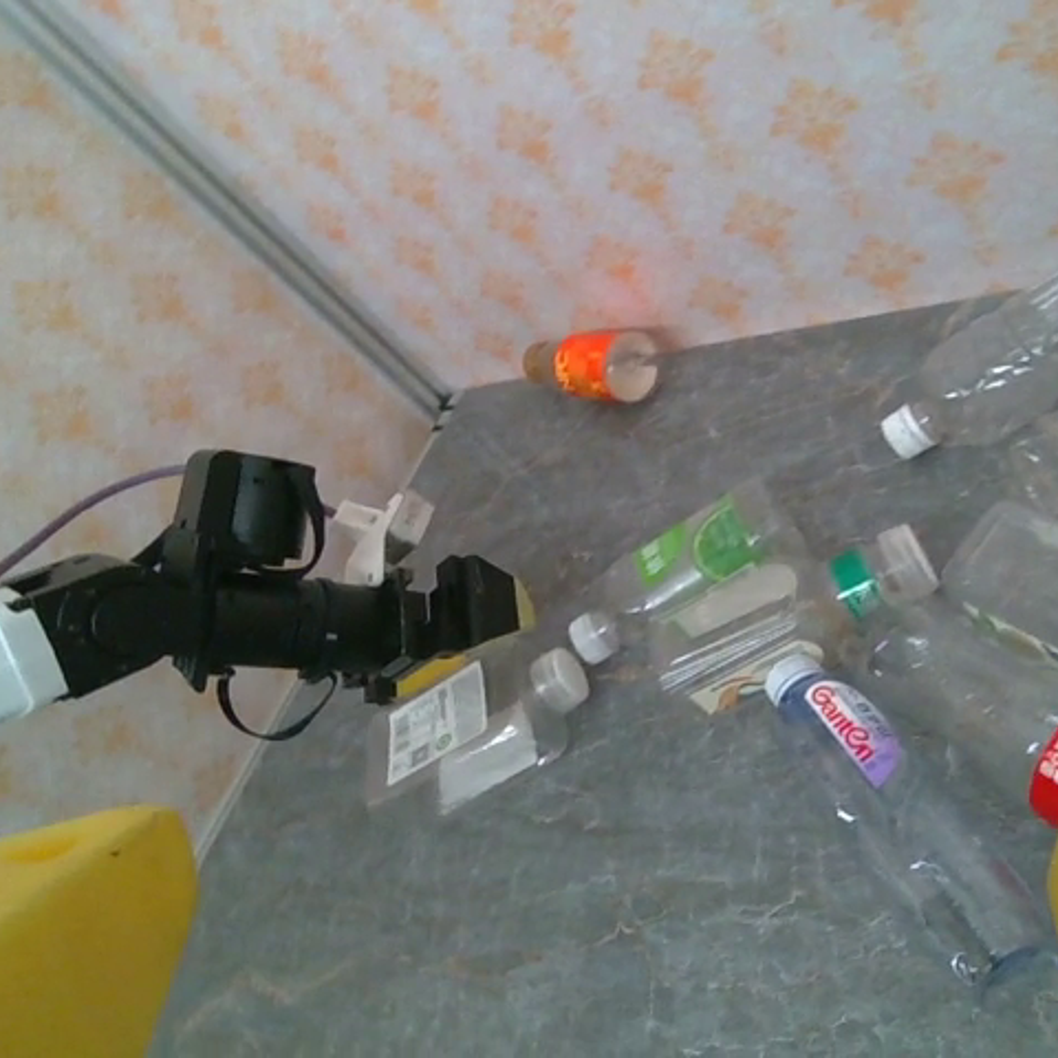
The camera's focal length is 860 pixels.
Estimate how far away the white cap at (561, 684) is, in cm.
56.9
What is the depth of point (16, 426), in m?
0.718
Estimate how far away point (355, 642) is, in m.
0.531
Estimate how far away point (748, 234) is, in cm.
64.2
